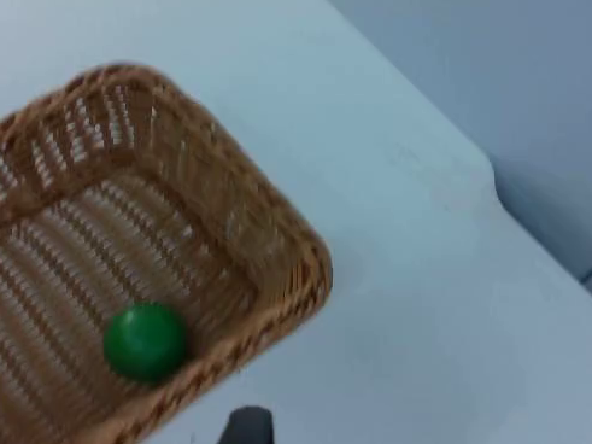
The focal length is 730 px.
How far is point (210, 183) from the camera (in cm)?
55.5
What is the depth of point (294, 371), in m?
0.560
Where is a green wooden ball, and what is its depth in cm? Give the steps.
Pixel: (145, 342)
Edges: (104, 342), (185, 342)
Span in pixels = 185 - 104 = 81 px
Real span ≈ 5.6 cm
Distance from the camera = focal length * real span / span in pixels = 730 * 5.6 / 81 = 50.5 cm
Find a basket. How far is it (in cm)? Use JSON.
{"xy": [110, 197], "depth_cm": 61.3}
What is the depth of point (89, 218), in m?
0.603
